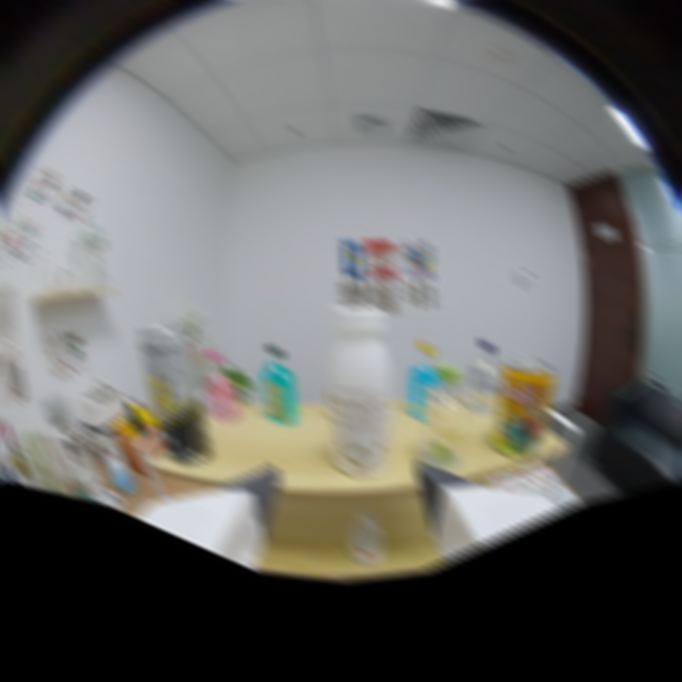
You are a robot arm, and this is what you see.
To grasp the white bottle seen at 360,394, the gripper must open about 5cm.
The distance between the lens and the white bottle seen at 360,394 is 21cm.
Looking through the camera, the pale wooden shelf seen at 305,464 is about 24cm away.
